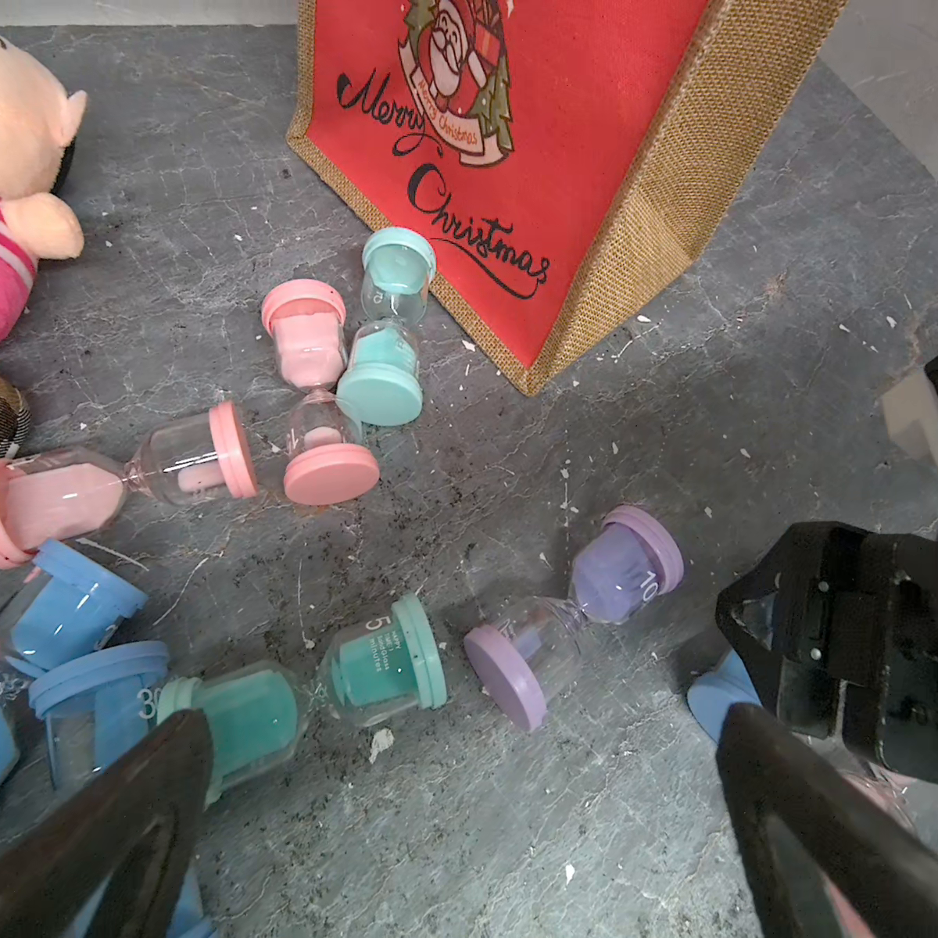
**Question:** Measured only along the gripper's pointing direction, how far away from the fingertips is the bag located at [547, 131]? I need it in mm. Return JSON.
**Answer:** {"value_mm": 216}

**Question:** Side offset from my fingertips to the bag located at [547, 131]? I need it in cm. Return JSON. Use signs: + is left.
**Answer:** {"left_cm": -3.8}

